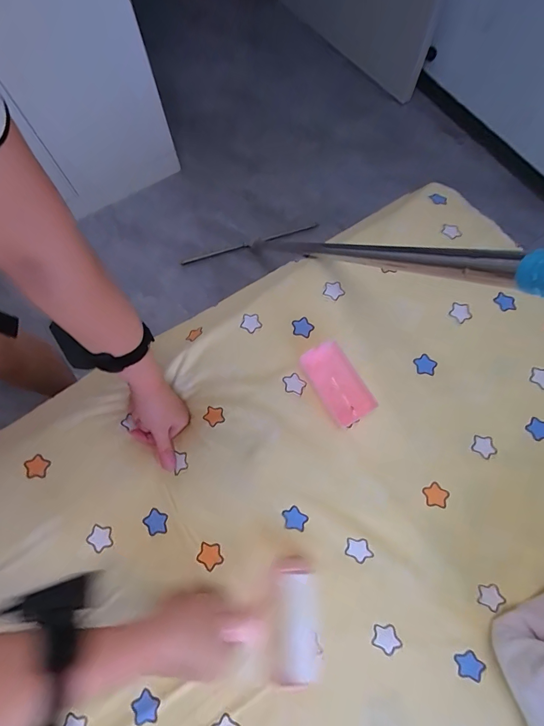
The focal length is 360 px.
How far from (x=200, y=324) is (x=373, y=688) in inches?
19.60

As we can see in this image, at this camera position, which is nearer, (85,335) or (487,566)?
(85,335)

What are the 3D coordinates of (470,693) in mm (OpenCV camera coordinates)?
(218, 362, 397)

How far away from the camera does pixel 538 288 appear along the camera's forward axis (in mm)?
191

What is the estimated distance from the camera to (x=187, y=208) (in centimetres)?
118.8

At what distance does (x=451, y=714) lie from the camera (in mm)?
389

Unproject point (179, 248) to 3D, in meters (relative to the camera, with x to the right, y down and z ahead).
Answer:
(-0.293, -0.363, 1.147)

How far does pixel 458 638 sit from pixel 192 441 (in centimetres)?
39.0

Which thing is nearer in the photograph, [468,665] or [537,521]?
[468,665]

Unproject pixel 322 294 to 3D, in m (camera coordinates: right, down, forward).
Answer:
(0.075, -0.103, 0.541)

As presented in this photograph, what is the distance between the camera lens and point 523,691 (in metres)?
0.355

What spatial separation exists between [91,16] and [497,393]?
110.8 cm

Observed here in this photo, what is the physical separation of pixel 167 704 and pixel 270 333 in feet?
1.474

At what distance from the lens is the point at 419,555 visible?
43.7 centimetres

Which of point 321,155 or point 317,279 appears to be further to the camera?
point 321,155

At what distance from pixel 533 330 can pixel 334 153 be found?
2.844 ft

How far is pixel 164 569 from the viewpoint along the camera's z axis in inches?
17.19

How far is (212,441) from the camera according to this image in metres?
0.495

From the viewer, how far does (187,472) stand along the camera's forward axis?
0.485 meters

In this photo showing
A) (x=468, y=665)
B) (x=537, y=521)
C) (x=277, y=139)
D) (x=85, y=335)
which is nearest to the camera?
(x=85, y=335)

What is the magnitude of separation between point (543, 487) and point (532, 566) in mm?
96

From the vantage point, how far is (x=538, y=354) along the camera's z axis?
509 mm

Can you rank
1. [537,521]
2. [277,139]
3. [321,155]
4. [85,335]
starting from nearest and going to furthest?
[85,335]
[537,521]
[321,155]
[277,139]
